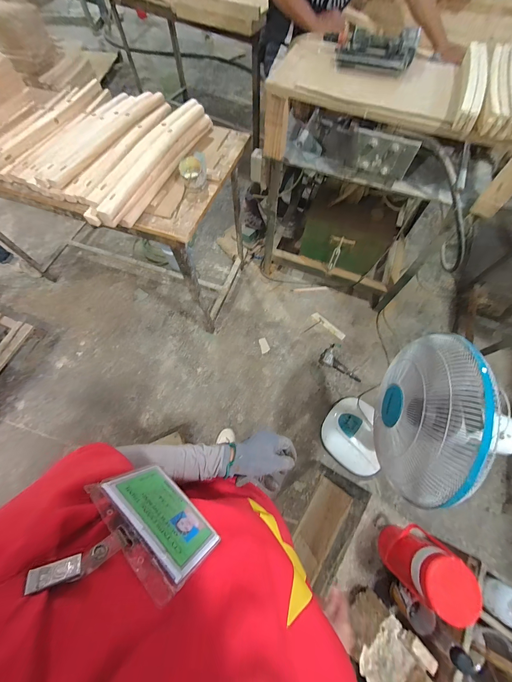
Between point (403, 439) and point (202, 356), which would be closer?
point (403, 439)

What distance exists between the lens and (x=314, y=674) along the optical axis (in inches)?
7.80

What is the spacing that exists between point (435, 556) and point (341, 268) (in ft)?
4.286

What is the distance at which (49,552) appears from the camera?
138mm

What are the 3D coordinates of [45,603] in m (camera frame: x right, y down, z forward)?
(-0.106, 0.132, 0.125)

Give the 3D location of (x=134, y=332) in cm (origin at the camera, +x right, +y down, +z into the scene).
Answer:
(-76.4, -5.6, 156.3)

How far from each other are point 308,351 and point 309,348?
23mm

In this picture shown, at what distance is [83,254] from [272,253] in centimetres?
141.8

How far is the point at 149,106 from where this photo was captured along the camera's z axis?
3.477 ft

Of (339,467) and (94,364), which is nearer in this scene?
(339,467)

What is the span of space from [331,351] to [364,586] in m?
1.040

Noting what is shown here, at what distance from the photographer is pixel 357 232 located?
1355 millimetres

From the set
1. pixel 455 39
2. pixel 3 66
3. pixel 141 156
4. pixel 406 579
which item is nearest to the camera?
pixel 406 579

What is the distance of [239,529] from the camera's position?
24.7 cm

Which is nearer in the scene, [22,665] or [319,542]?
[22,665]

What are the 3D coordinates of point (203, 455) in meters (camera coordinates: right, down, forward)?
(-0.081, 0.176, 0.383)

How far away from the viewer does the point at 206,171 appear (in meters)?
0.908

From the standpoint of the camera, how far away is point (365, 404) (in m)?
1.385

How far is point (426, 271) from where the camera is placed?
1.792 m

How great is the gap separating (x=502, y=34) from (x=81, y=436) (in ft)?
9.748

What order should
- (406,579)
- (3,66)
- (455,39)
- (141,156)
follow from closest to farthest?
(406,579), (141,156), (3,66), (455,39)

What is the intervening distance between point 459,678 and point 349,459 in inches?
31.28

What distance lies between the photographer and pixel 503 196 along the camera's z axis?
2.530ft
